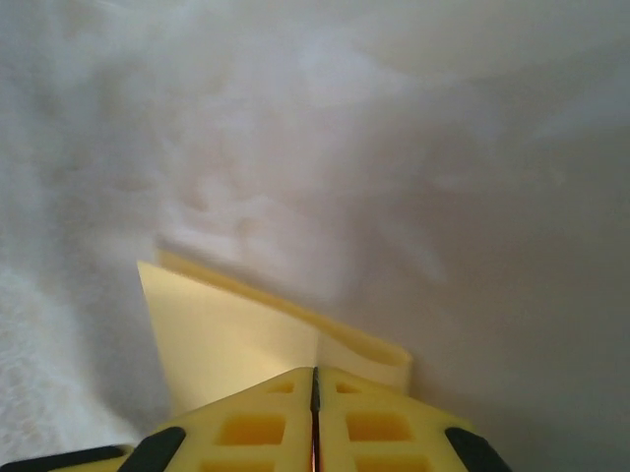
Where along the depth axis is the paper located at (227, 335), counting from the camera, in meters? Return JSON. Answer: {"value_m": 0.119}
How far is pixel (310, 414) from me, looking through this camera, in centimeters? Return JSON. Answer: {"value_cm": 6.7}
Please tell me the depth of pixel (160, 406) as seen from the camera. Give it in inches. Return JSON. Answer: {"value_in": 6.3}
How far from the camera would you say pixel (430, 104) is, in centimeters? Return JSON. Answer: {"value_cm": 6.7}
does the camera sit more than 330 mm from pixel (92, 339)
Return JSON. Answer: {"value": false}
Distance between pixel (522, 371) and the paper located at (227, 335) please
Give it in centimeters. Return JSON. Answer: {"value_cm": 8.2}
